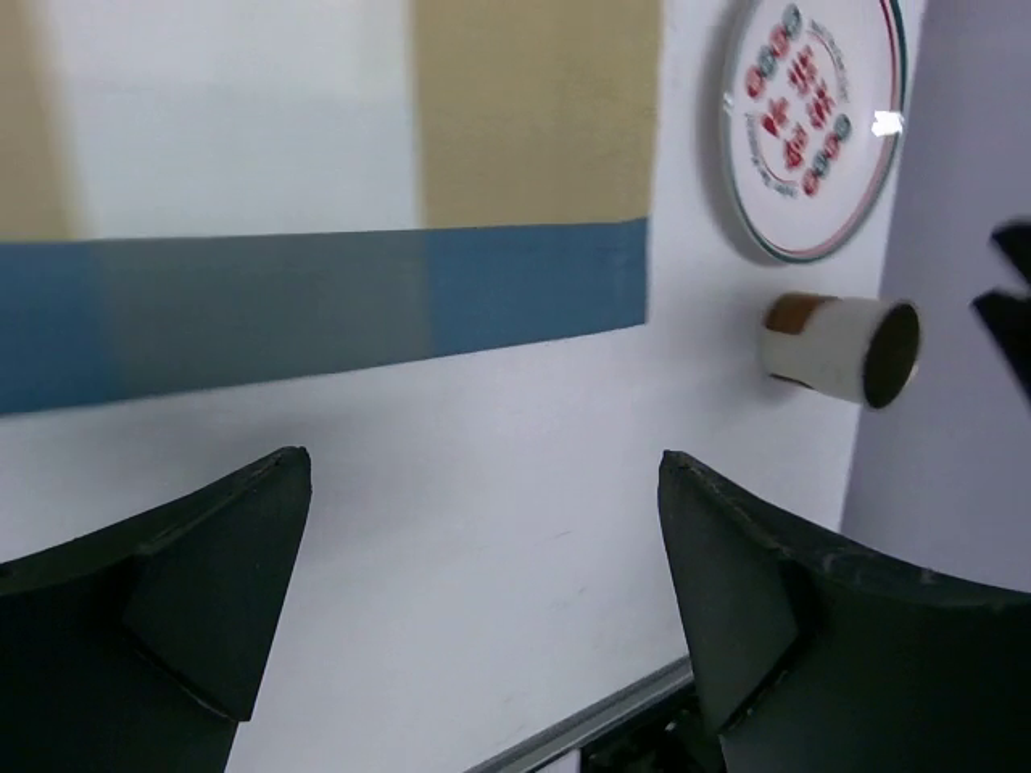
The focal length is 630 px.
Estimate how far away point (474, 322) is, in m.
0.33
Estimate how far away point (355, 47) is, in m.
0.27
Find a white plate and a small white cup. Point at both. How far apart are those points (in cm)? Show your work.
White plate: at (814, 89), depth ≈ 43.6 cm
Small white cup: at (849, 350), depth ≈ 41.0 cm
Gap across the image ≈ 18.4 cm
Depth gap = 43.6 - 41.0 = 2.6 cm
Distance = √(gap across the image² + depth gap²) = √(18.4² + 2.6²) = 18.6 cm
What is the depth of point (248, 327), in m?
0.27
